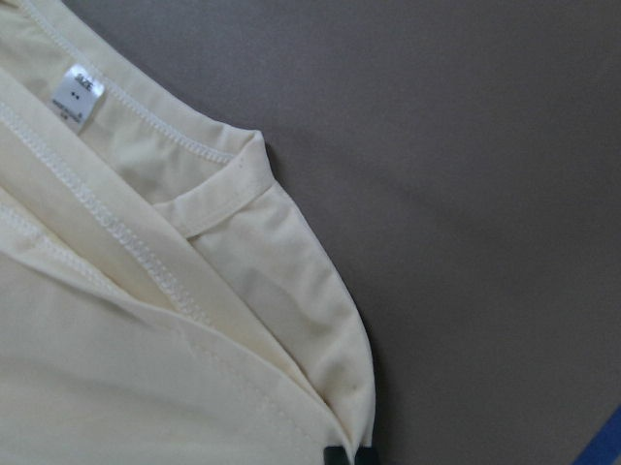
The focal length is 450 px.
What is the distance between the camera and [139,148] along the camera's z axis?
0.192 meters

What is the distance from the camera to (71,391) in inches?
7.62

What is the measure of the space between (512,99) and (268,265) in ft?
0.375

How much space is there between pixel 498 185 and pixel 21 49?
0.217 m

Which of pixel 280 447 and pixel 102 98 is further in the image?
pixel 102 98

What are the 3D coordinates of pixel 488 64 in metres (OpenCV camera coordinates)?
(0.068, -0.064, 0.173)

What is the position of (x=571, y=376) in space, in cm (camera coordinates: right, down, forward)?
(9.4, 5.3, 16.2)

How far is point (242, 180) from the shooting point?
184 millimetres

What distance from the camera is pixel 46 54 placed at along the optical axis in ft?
0.664

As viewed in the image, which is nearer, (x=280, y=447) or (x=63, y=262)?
(x=280, y=447)

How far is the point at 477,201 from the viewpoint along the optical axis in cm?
17.0

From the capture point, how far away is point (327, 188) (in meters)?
0.179

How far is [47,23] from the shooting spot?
0.666ft

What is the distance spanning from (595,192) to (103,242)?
19.6cm

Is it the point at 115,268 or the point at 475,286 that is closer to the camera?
the point at 475,286

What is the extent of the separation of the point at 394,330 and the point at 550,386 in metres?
0.059

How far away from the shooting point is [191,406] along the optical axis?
181 mm

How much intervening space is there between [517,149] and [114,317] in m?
0.176

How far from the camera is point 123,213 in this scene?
0.624ft

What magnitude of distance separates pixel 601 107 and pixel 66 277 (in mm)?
223

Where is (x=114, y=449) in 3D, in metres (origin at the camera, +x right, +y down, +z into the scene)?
(-0.082, 0.091, 0.186)
